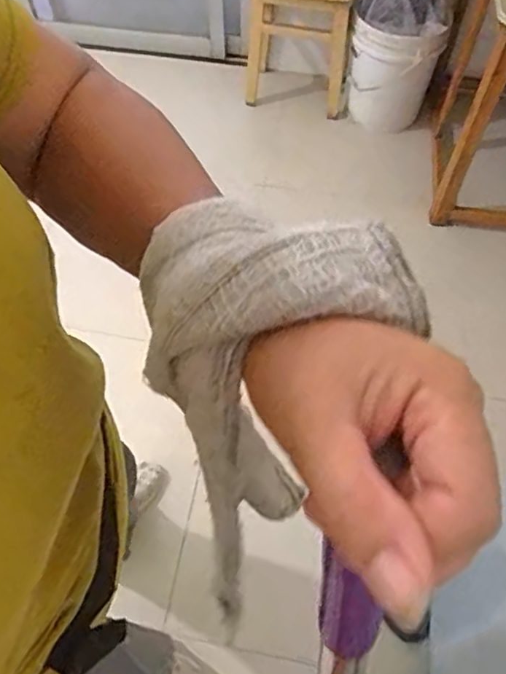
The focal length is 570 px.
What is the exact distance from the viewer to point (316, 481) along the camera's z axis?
17.1cm

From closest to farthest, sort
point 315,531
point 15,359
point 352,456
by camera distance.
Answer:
1. point 352,456
2. point 15,359
3. point 315,531

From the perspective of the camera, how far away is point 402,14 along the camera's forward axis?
1.530m

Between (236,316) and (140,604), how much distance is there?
44.40 inches

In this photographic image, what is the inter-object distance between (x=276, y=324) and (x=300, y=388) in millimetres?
26

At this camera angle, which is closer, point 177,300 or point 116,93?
point 177,300

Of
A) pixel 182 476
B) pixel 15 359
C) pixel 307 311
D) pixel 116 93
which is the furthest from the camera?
pixel 182 476

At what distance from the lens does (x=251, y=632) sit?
1.176 m

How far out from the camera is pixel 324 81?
1852mm

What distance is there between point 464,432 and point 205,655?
113.6 centimetres

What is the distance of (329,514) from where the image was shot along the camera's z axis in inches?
6.60

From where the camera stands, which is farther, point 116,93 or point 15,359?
point 116,93

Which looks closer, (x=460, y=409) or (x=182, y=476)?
(x=460, y=409)

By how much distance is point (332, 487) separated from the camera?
16.8 centimetres

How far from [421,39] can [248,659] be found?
155.7 centimetres

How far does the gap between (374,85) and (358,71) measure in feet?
0.229

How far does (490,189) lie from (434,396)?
176.8 cm

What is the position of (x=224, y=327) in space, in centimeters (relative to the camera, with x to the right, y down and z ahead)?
(-1.0, -0.4, 20.3)

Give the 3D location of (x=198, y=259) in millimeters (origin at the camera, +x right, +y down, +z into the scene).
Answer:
(-21, -30, 217)

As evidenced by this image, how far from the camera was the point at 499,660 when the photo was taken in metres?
0.956

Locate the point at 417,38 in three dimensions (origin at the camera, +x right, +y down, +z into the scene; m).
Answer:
(0.468, -0.844, 1.520)

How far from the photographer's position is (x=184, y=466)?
1325 millimetres

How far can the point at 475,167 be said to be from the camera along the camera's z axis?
1736mm
